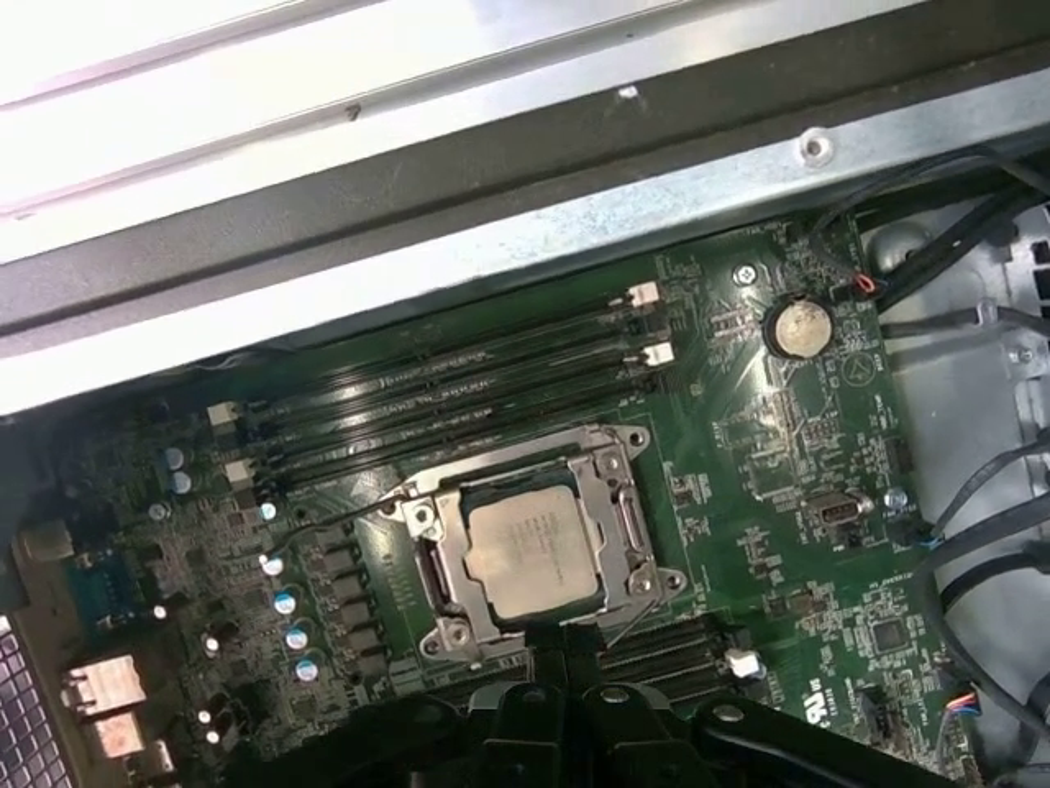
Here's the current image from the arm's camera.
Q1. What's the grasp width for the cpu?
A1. 0.046 m

